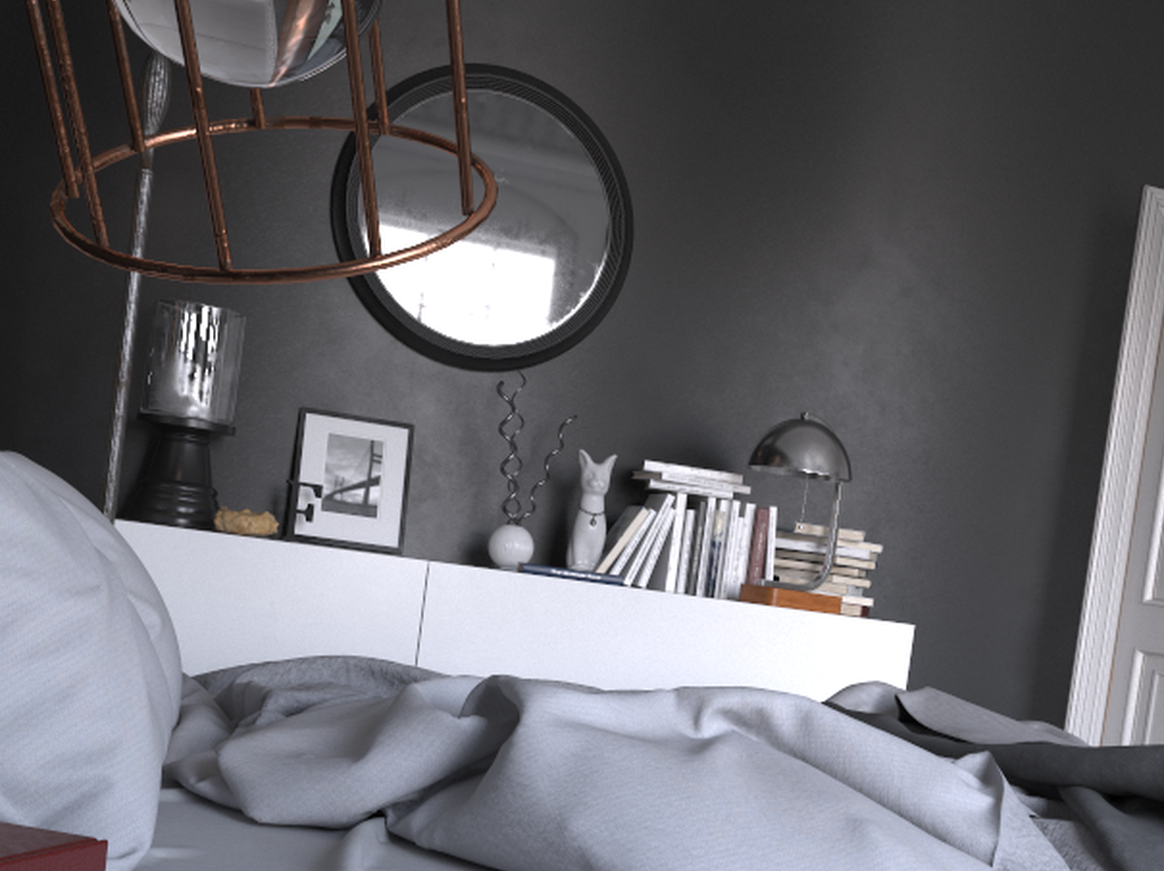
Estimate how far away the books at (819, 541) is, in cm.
553.9
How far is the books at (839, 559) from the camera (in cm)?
551.7
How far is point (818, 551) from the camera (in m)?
5.51
